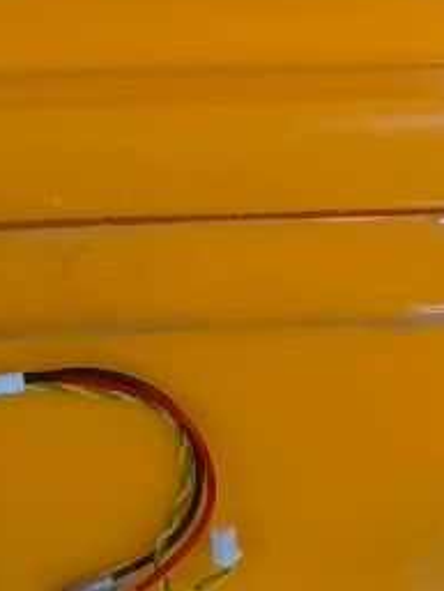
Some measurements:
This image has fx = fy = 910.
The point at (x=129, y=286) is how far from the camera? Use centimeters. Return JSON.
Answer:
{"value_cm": 13.1}
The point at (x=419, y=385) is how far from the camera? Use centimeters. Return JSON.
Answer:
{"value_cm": 20.7}
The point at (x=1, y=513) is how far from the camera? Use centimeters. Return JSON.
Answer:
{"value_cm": 20.3}
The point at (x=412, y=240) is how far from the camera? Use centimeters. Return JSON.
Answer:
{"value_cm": 13.4}
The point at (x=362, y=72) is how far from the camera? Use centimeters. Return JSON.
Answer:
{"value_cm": 19.0}
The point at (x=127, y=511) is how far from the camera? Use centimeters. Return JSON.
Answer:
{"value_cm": 20.6}
